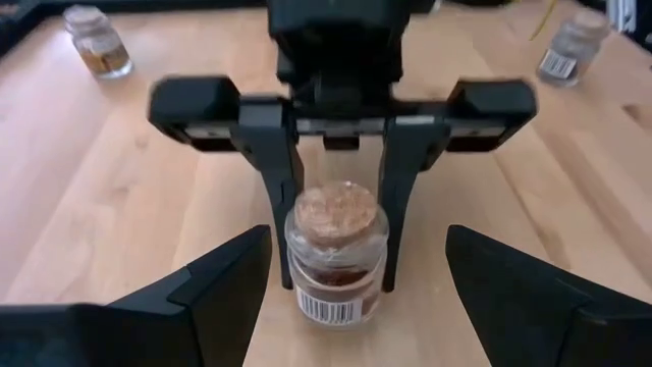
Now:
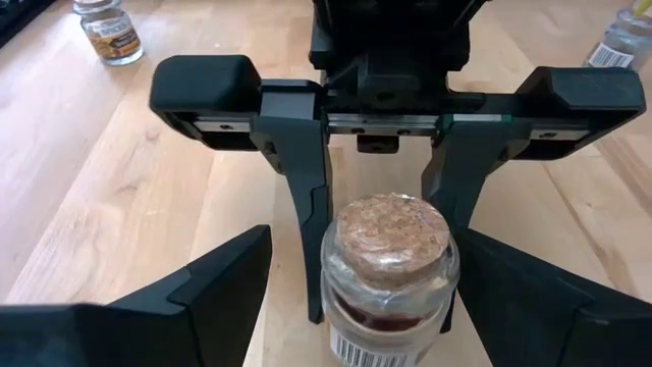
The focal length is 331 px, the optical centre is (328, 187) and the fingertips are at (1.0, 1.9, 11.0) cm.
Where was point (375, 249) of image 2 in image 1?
[321, 222]
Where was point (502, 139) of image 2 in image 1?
[428, 137]
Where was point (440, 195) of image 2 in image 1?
[384, 183]
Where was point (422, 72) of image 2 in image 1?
[364, 86]
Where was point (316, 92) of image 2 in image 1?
[283, 104]
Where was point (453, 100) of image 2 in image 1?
[392, 107]
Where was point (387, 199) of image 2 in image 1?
[334, 186]
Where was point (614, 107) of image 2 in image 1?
[513, 111]
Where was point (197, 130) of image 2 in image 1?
[187, 137]
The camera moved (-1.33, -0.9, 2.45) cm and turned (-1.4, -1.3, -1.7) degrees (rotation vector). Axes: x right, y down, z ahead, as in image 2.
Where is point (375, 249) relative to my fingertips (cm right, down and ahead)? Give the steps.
Match in image 1: (321, 222)
Lens distortion: small
With the camera's turn undone = (321, 222) rotated by (1.4, 1.3, 1.7) degrees = (328, 214)
Shift in x = 328 - 375 = -47 px
Pixels from centre = 328 - 328 = 0 px
Depth = (focal length * move right - pixels from centre * move ahead) / shift = (331 * (-1.33) - 0 * 2.45) / (-47) = (-440.23 - 0) / (-47) = -440.23 / (-47) = 9.4 cm
Right of the camera = (x - centre x) * depth / focal length = (375 - 328) * 9.4 / 331 = 1.3 cm
Down from the camera = (y - centre y) * depth / focal length = (249 - 187) * 9.4 / 331 = 1.8 cm
Offset = (right, down, depth) - fingertips = (1.3, 1.8, 9.4) - (1.0, 1.9, 11.0) = (0.3, -0.1, -1.6) cm
Would the fingertips close on that exact spot? yes
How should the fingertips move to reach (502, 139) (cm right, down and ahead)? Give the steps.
Match in image 1: (428, 137)
Lens distortion: small
With the camera's turn undone = (428, 137) rotated by (1.4, 1.3, 1.7) degrees = (438, 131)
Shift in x = 438 - 502 = -64 px
Pixels from centre = 438 - 328 = 110 px
Depth = (focal length * move right - pixels from centre * move ahead) / shift = (331 * (-1.33) - 110 * 2.45) / (-64) = (-440.23 - 269.5) / (-64) = -709.73 / (-64) = 11.1 cm
Right of the camera = (x - centre x) * depth / focal length = (502 - 328) * 11.1 / 331 = 5.8 cm
Down from the camera = (y - centre y) * depth / focal length = (139 - 187) * 11.1 / 331 = -1.6 cm
Offset = (right, down, depth) - fingertips = (5.8, -1.6, 11.1) - (1.0, 1.9, 11.0) = (4.8, -3.5, 0.1) cm
Would the fingertips close on that exact spot? no
